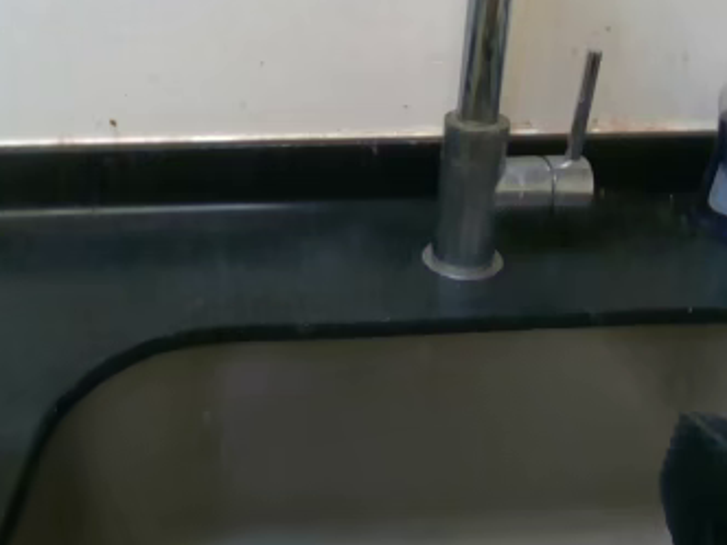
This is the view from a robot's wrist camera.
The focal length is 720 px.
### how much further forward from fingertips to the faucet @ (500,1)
Roughly 12.4 in.

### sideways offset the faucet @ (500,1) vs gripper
3.6 in right.

